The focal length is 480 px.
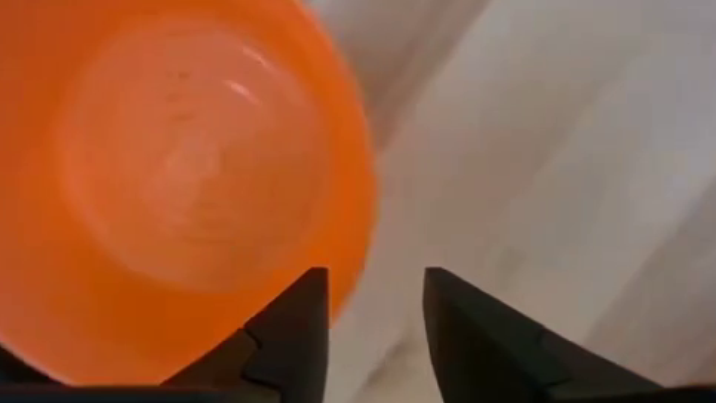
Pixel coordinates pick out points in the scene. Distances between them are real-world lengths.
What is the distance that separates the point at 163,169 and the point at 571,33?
0.14 meters

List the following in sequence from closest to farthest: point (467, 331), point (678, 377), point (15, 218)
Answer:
point (467, 331)
point (15, 218)
point (678, 377)

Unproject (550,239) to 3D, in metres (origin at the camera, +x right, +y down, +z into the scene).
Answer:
(0.065, 0.013, 0.166)

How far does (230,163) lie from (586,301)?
0.434 feet

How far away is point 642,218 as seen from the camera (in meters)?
0.16

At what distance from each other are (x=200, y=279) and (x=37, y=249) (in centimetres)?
5.3

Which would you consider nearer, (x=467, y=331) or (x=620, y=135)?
(x=467, y=331)

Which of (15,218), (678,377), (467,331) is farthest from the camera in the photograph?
(678,377)

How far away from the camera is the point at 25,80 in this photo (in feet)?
0.47

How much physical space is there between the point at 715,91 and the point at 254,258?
158 millimetres

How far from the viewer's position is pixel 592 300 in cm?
17.0

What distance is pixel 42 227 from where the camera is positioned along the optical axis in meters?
0.15

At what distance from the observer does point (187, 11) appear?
0.488 feet

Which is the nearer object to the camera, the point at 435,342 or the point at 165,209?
the point at 435,342

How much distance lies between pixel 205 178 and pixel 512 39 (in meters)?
0.11

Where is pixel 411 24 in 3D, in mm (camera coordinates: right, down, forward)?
(16, -55, 151)

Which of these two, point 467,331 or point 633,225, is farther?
point 633,225

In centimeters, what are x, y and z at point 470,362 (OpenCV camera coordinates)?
(1.8, 2.7, 7.9)

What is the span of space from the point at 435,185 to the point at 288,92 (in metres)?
0.06

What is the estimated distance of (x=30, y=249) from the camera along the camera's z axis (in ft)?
0.48

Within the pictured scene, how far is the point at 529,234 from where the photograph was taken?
0.543 feet

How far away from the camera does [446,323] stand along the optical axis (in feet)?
0.29

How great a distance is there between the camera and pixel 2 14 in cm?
13.0
